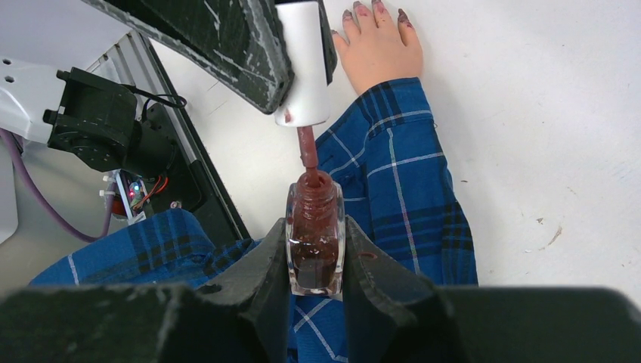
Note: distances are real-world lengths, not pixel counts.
Input: Please give distance of point (178,147) from point (31,48).
Output: 355 millimeters
Input: Give an estimate of the distance between point (200,211) and point (435,68).
Output: 319 millimeters
Input: At what distance from the camera does point (54,100) appear?
Output: 311 millimeters
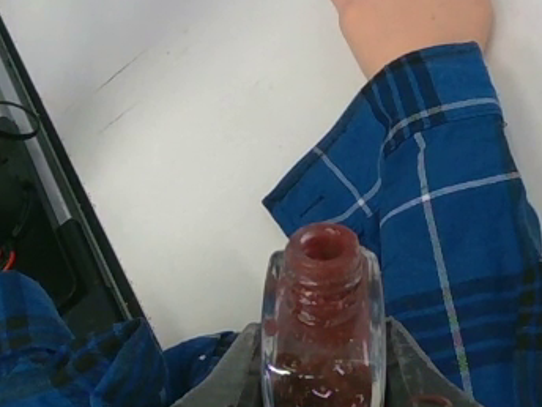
Input: Please give distance of point (268,349) from point (111,95).
Output: 440 millimeters
Input: Give an estimate of the distance between point (495,275) and point (241,152).
Output: 202 millimeters
Input: At what distance from the camera does point (268,349) appear?
Output: 110 millimeters
